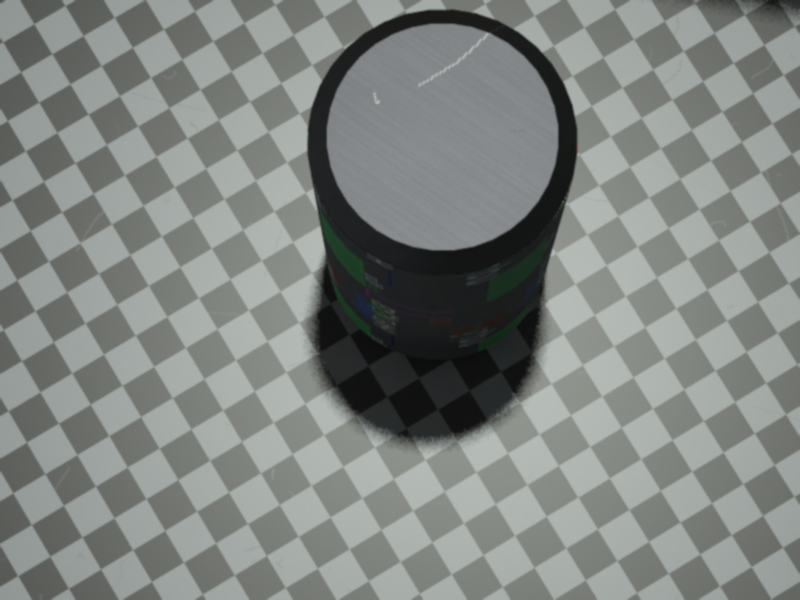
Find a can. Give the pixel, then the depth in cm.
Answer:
(440, 179), 52.7 cm

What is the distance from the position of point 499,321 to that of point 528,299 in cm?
1.1

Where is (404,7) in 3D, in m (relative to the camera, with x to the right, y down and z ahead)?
(0.001, -0.072, 0.671)

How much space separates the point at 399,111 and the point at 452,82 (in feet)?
0.039

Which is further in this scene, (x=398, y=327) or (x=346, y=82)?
(x=398, y=327)

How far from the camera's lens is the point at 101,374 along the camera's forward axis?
65.7cm

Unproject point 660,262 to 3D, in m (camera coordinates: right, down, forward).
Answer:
(0.063, -0.009, 0.660)

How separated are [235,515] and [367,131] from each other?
0.152m

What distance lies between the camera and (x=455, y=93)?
1.739 ft

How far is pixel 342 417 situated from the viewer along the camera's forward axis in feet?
2.149

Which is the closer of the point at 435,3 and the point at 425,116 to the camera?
the point at 425,116

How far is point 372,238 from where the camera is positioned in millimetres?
527

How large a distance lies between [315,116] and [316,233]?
0.131m

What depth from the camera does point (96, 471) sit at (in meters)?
0.653

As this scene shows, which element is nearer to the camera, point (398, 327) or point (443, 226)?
point (443, 226)

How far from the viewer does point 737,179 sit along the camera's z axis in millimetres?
664

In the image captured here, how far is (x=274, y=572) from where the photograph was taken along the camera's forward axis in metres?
0.649

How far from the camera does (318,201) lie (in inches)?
21.32
